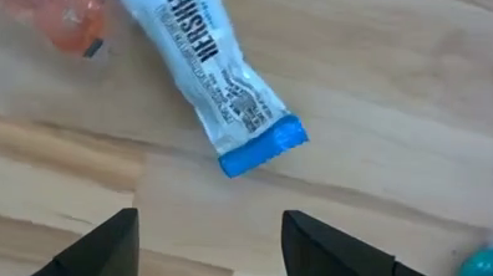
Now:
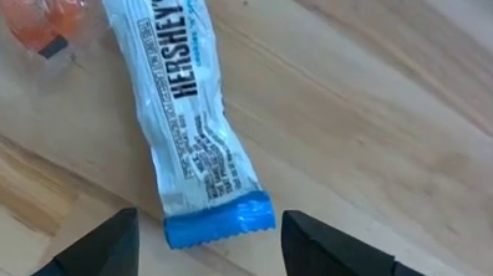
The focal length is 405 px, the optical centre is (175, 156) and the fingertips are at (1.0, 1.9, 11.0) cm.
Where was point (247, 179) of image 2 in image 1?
[276, 109]
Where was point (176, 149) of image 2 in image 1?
[215, 104]
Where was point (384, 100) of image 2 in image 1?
[381, 6]
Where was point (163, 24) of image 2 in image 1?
[176, 4]
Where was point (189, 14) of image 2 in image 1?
out of view
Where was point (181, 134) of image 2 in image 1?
[215, 90]
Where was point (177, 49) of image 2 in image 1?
[192, 20]
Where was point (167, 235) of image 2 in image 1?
[224, 169]
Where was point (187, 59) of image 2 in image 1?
[203, 25]
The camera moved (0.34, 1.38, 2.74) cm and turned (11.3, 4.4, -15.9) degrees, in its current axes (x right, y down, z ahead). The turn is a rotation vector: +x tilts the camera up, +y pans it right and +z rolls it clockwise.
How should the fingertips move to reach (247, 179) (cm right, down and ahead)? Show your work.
Match in image 1: (276, 109)
Lens distortion: small
Corrected for the turn = (276, 109) rotated by (-11.3, -4.4, 15.9) degrees = (242, 213)
Shift in y = 213 - 179 = 34 px
Pixels from centre = 213 - 156 = 57 px
Depth = (focal length * move down - pixels from centre * move ahead) / shift = (405 * 1.38 - 57 * 2.74) / 34 = (558.9 - 156.18) / 34 = 402.72 / 34 = 11.8 cm
Right of the camera = (x - centre x) * depth / focal length = (247 - 175) * 11.8 / 405 = 2.1 cm
Down from the camera = (y - centre y) * depth / focal length = (179 - 156) * 11.8 / 405 = 0.7 cm
From the fingertips = (right, down, depth) - fingertips = (2.1, 0.7, 11.8) - (1.0, 1.9, 11.0) = (1.1, -1.2, 0.8) cm
Would the fingertips close on that exact spot? maybe
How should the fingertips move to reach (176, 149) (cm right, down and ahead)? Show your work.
Match in image 1: (215, 104)
Lens distortion: small
Corrected for the turn = (215, 104) rotated by (-11.3, -4.4, 15.9) degrees = (186, 192)
Shift in y = 192 - 149 = 43 px
Pixels from centre = 192 - 156 = 36 px
Depth = (focal length * move down - pixels from centre * move ahead) / shift = (405 * 1.38 - 36 * 2.74) / 43 = (558.9 - 98.64) / 43 = 460.26 / 43 = 10.7 cm
Right of the camera = (x - centre x) * depth / focal length = (176 - 175) * 10.7 / 405 = 0.0 cm
Down from the camera = (y - centre y) * depth / focal length = (149 - 156) * 10.7 / 405 = -0.2 cm
From the fingertips = (right, down, depth) - fingertips = (0.0, -0.2, 10.7) - (1.0, 1.9, 11.0) = (-1.0, -2.1, -0.3) cm
Would the fingertips close on that exact spot? no
